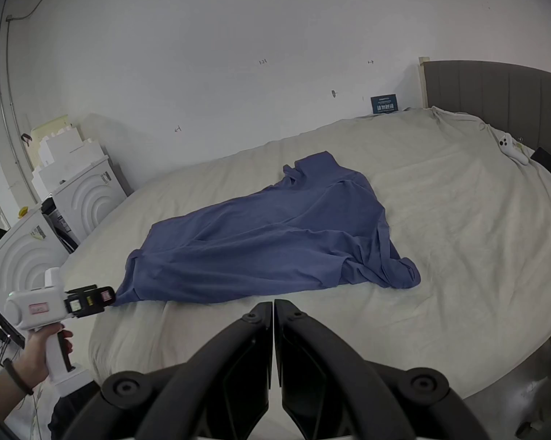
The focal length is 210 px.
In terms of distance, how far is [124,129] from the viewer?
44.72 inches

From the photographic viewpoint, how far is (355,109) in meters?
1.057

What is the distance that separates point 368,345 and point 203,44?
142.5 cm

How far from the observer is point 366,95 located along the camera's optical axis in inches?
39.38

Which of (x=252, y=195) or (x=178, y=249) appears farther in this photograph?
(x=252, y=195)

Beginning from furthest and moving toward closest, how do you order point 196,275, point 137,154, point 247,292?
point 137,154 > point 196,275 > point 247,292

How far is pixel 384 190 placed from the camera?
16.69 inches

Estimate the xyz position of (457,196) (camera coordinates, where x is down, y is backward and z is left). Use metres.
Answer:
(-0.045, -0.328, -0.390)

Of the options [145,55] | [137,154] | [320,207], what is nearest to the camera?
[320,207]

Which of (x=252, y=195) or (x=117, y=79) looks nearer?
(x=252, y=195)

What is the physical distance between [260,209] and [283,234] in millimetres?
136

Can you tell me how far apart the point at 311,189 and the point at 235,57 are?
980 millimetres

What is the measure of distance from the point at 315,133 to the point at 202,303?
91.8 centimetres

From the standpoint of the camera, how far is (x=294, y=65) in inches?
36.85

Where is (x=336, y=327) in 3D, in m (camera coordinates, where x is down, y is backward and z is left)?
(0.139, -0.236, -0.078)

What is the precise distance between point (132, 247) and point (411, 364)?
0.722 meters

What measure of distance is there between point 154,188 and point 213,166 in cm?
39.4

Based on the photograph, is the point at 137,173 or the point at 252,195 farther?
the point at 137,173

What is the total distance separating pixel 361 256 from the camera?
29.4cm

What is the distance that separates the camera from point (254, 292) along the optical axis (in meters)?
0.312

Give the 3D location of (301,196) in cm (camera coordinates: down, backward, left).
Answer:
(-5.5, -48.6, -6.2)

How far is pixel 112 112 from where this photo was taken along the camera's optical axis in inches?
41.39

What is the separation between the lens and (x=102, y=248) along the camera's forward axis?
0.625 metres
